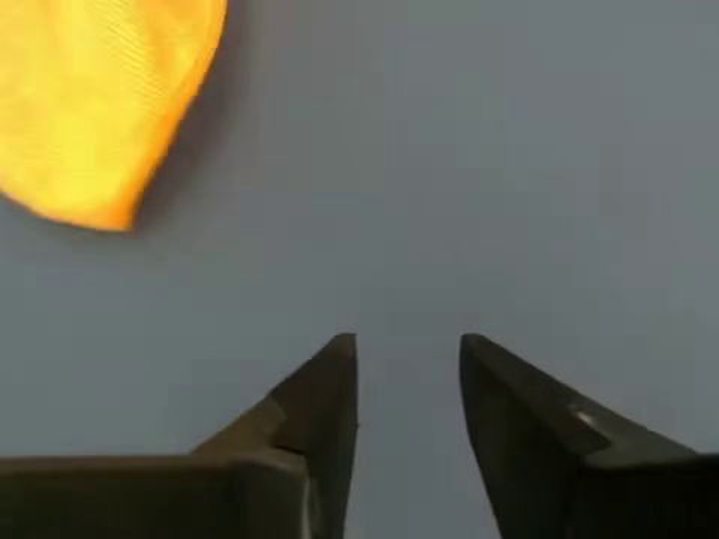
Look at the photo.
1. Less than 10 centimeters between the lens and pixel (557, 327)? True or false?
false
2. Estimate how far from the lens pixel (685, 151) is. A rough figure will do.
22 centimeters
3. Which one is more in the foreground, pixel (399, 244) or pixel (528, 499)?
pixel (528, 499)
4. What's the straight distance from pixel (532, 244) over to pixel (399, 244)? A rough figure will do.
6 centimeters
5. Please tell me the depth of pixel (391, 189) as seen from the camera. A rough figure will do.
19 centimeters
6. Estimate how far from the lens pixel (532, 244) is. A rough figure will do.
20 centimeters
